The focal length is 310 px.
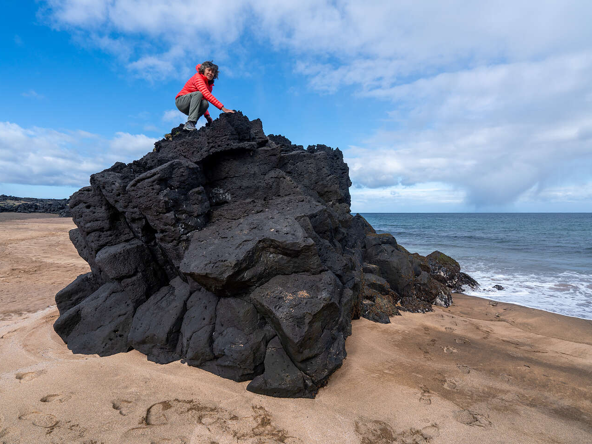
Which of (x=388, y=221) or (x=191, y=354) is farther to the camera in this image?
(x=388, y=221)

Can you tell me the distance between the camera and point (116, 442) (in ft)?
9.60

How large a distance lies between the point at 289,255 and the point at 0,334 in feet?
18.1

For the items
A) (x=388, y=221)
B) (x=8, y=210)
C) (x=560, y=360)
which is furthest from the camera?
(x=388, y=221)

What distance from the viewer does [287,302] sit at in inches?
153

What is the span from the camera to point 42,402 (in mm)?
3468

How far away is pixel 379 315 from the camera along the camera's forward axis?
642cm

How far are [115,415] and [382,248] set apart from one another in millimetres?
7244

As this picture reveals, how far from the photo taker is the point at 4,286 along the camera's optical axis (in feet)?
29.7

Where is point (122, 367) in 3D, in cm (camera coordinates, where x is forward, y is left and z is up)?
(419, 238, -199)

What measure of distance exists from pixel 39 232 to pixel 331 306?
2416 cm

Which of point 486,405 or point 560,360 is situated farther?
point 560,360

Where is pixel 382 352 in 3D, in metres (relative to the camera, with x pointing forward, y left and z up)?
(4.87, -1.39, -2.09)

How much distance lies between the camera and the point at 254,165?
569cm

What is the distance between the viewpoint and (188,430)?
3.09 m

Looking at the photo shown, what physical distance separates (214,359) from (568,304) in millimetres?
10647

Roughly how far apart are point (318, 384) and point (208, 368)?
1481 mm

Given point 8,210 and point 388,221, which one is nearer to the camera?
point 8,210

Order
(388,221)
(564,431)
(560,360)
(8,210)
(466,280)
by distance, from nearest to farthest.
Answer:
1. (564,431)
2. (560,360)
3. (466,280)
4. (8,210)
5. (388,221)

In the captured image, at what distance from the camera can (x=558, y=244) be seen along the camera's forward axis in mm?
24306

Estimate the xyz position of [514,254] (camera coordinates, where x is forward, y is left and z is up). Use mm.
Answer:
(19543, -14054, -2057)

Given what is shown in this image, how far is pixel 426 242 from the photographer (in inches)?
1122

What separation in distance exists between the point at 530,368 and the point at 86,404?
617cm
